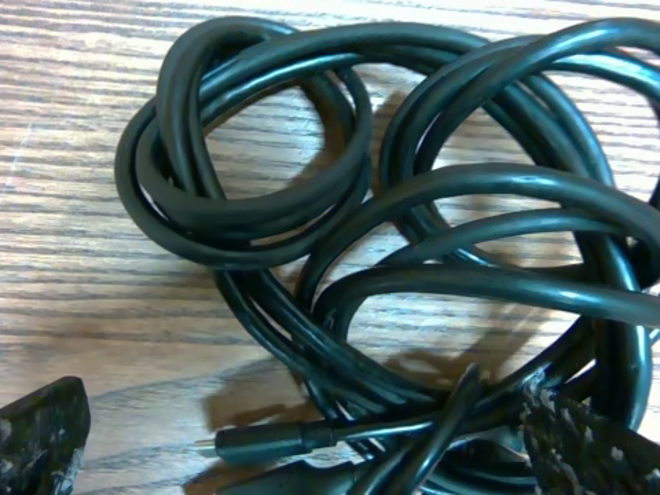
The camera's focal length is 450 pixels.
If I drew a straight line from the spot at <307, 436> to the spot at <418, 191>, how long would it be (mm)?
68

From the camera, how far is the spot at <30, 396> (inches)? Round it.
3

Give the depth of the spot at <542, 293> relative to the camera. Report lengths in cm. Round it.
8

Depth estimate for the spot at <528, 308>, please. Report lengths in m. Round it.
0.13

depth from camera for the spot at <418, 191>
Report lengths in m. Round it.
0.09

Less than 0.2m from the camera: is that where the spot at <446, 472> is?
Yes

